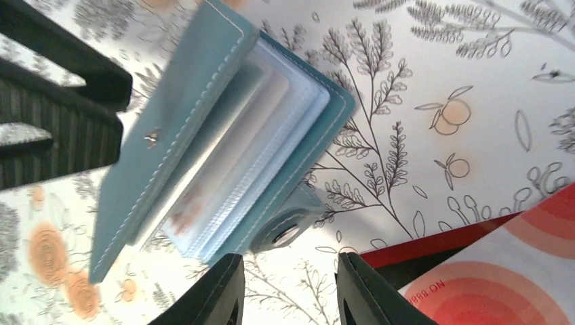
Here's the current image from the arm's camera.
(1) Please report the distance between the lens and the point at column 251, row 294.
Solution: 13.9 centimetres.
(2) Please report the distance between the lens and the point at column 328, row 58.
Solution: 12.2 centimetres.
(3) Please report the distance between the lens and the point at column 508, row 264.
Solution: 10.0 centimetres.
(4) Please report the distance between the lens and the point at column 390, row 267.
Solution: 11.5 centimetres.
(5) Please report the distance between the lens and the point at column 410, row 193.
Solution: 11.2 centimetres.
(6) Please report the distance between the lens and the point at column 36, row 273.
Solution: 20.1 centimetres.
